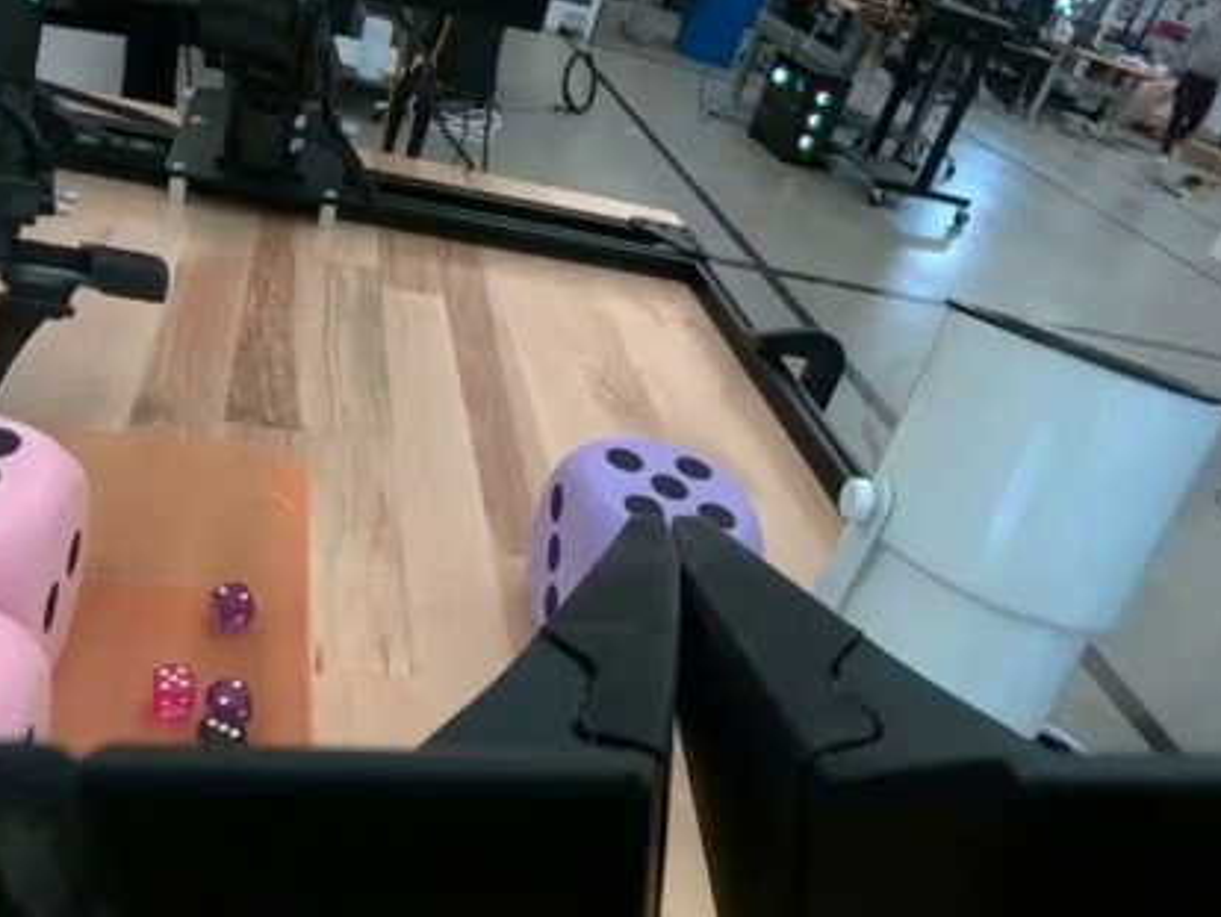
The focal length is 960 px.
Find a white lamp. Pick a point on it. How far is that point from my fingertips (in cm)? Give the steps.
Where the fingertips would meet: at (674, 553), depth ≈ 10.9 cm
White lamp: at (1013, 508), depth ≈ 33.9 cm
Forward = object depth - fingertip depth = 33.9 - 10.9 = 23.0 cm
Right of the fingertips ≈ 14.3 cm
Down from the fingertips ≈ 2.4 cm
Straight-line distance = √(forward² + right² + down²) = √(23.0² + 14.3² + 2.4²) = 27.2 cm
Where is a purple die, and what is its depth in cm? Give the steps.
Pixel: (626, 476)
Opposite edges: (531, 544), (733, 479)
Span in pixels = √((733 - 531)² + (544 - 479)²) = 212 px
Physical span ≈ 9.4 cm
Distance from the camera = focal length · physical span / span in pixels = 960 · 9.4 / 212 = 42.6 cm
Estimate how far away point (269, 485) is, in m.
0.37
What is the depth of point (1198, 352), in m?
4.06
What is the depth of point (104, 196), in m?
0.67
